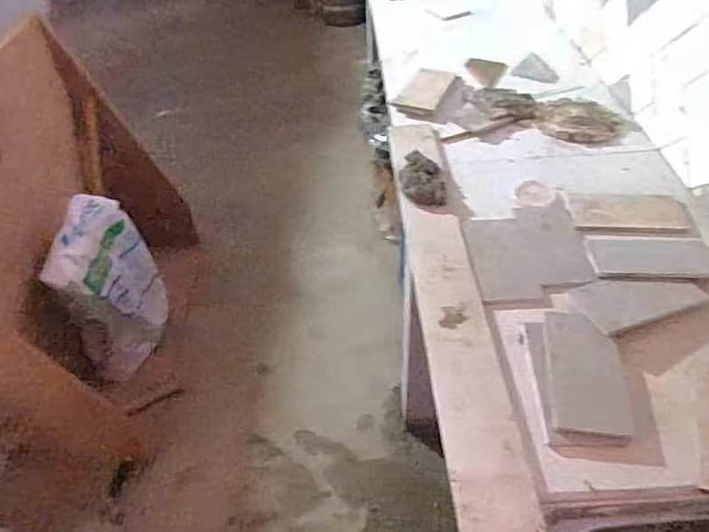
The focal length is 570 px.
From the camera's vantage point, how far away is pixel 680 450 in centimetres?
72.0

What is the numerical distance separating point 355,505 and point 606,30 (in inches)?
56.28

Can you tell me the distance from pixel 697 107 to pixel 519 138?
0.346m

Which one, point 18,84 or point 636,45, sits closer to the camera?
point 636,45

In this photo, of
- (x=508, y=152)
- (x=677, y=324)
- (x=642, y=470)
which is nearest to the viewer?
(x=642, y=470)

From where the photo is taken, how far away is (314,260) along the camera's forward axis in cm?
206.9

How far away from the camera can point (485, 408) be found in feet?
2.476

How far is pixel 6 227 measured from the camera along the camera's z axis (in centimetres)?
159.7

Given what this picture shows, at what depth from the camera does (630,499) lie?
2.259 ft

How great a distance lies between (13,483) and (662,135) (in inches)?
75.50

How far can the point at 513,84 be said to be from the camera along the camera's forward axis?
1.449m

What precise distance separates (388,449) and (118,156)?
142.1 cm

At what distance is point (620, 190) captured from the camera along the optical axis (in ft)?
3.519

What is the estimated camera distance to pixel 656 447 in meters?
0.727

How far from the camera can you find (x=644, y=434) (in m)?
0.736

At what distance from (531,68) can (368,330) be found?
100.0 centimetres

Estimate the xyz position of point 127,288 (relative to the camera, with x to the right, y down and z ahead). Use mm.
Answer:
(-703, 71, 1761)

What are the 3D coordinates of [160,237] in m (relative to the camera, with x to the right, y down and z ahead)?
(-0.799, -0.116, 2.343)

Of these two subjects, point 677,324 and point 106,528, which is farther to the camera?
point 106,528

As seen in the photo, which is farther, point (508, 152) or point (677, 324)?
point (508, 152)

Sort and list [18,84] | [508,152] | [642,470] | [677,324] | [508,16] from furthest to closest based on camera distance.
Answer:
[508,16], [18,84], [508,152], [677,324], [642,470]

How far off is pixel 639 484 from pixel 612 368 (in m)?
0.161

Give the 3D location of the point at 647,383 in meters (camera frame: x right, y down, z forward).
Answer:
(0.407, 0.164, 0.780)
